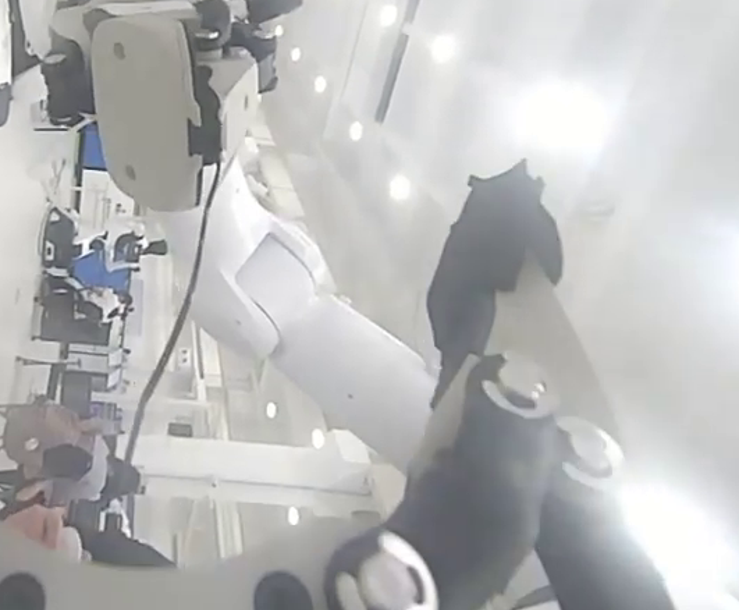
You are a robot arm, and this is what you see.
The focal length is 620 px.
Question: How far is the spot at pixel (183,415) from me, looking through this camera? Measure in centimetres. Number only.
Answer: 607.7

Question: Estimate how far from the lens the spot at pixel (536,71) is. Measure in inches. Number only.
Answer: 205.1

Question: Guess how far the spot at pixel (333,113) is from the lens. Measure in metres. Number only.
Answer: 7.027

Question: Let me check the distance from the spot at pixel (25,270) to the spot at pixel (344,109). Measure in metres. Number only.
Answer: 4.125

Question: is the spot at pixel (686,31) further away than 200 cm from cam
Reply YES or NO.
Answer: YES.

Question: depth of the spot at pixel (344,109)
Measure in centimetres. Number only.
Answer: 697.1

